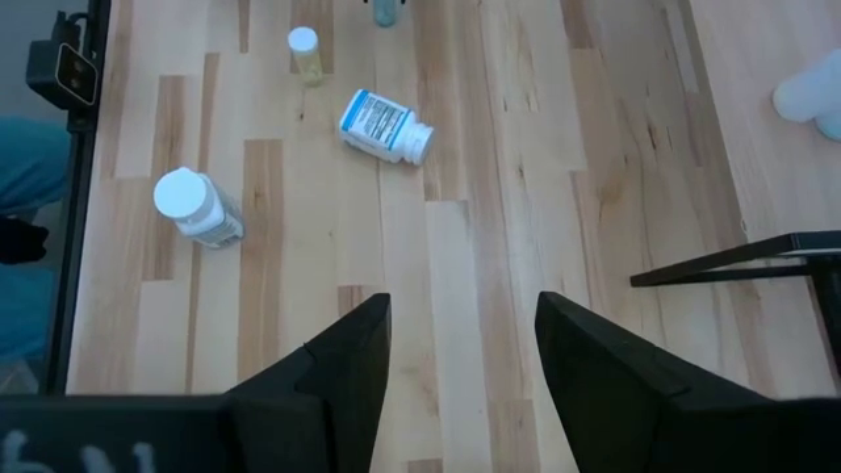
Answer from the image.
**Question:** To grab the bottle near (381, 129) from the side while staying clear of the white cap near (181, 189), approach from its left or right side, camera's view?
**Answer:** Right

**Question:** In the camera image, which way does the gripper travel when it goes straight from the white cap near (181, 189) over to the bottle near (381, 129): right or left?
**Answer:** Right

